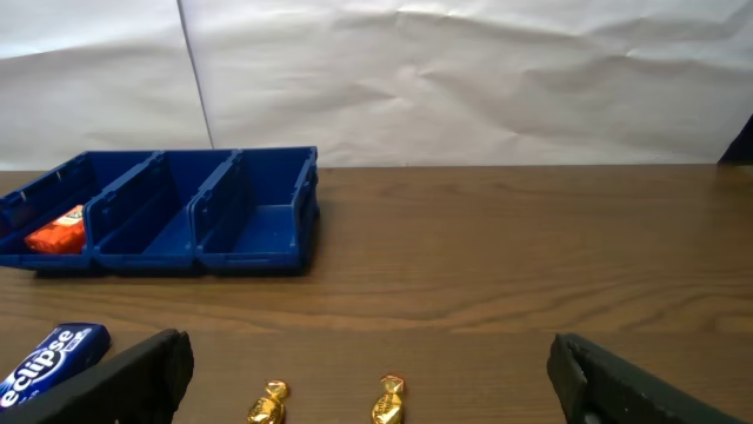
Input: Which direction should the gripper move sideways to give the blue pack a wide berth?
Output: right
Input: If someone dragged the gold candy located at (388, 408) to the orange candy located at (59, 239), would that drag bring the object closer to the camera or farther from it?
Output: farther
Input: Pick the blue pack as your reference: is the gold candy located at (388, 408) to the left or to the right in the frame?
Output: right
